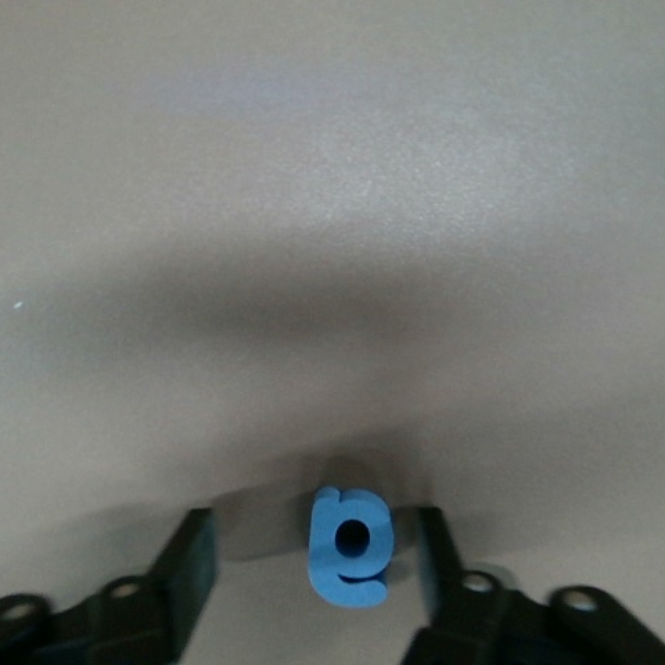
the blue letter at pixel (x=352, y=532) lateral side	Right.
